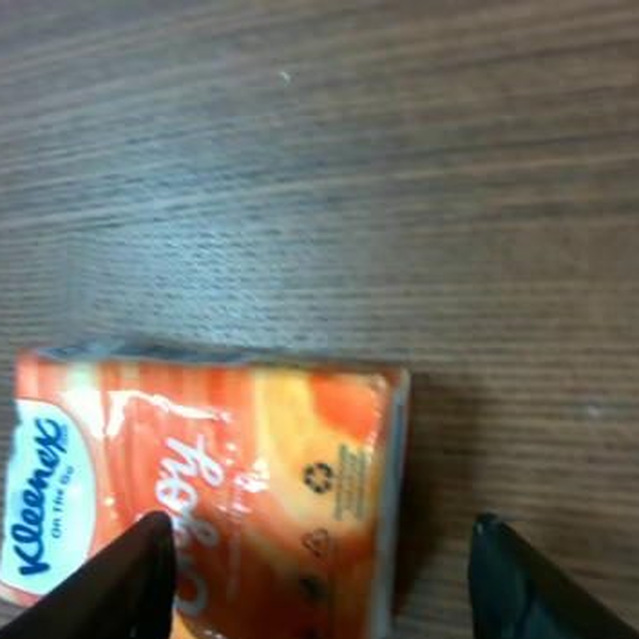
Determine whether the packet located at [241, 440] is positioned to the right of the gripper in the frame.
no
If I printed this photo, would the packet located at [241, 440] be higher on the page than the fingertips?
yes
